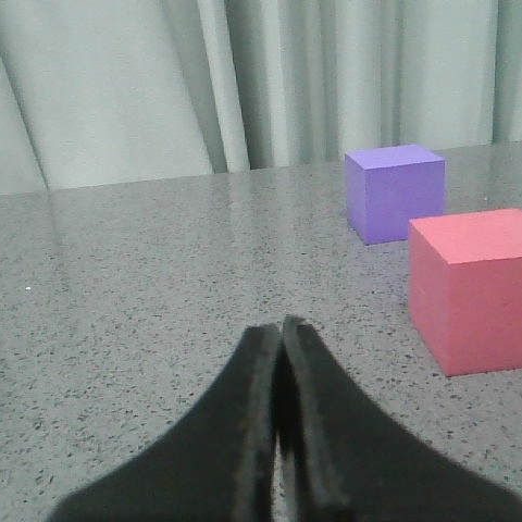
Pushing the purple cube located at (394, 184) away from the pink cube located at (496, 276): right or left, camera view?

Left

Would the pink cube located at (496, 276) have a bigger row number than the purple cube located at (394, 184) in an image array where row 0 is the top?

Yes

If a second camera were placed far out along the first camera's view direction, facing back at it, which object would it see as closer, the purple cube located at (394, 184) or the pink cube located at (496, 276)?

The purple cube

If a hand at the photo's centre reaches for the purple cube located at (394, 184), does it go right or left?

Right

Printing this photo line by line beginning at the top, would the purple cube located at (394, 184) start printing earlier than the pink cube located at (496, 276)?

Yes

